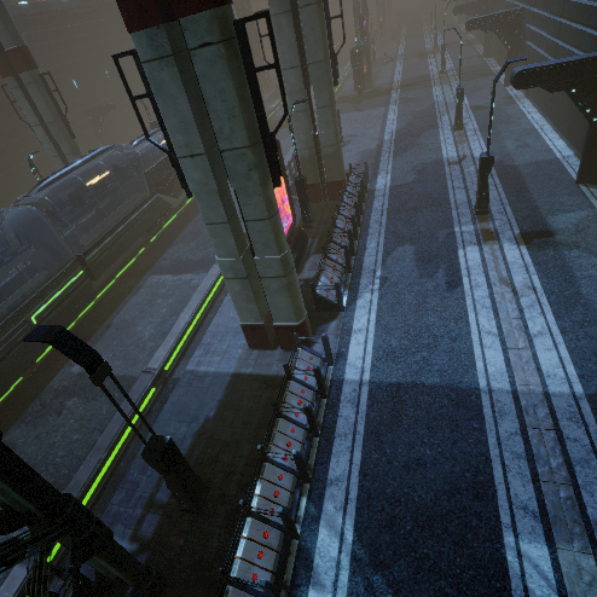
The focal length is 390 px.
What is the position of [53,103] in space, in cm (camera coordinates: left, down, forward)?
(1366, -1088, 2061)

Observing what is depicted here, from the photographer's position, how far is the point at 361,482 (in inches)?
352

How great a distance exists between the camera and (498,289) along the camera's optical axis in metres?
13.0

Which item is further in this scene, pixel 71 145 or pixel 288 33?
pixel 71 145

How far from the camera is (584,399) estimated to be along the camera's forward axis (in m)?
9.59

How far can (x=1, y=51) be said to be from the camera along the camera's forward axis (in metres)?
18.9

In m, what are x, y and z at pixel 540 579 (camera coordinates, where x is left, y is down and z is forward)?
(-4.23, 4.93, 7.12)

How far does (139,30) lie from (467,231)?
528 inches

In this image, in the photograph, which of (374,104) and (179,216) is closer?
(179,216)

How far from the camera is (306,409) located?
930cm

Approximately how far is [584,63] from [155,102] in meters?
15.3

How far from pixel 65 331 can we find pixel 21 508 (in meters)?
2.80

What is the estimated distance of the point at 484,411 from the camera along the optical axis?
9.79 meters

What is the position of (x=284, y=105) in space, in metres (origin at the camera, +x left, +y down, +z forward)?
(0.32, -4.09, 8.14)

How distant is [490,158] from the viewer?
1533 centimetres

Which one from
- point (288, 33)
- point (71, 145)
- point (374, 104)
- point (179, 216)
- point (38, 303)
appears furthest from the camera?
point (374, 104)

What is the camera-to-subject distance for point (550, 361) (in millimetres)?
10555

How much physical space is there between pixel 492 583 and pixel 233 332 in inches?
380

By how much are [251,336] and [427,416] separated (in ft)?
18.6

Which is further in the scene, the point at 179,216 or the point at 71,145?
the point at 179,216

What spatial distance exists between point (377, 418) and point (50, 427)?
1154 centimetres

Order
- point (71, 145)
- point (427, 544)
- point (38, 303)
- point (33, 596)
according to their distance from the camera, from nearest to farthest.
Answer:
point (33, 596) < point (427, 544) < point (38, 303) < point (71, 145)

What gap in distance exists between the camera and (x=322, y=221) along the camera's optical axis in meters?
19.2
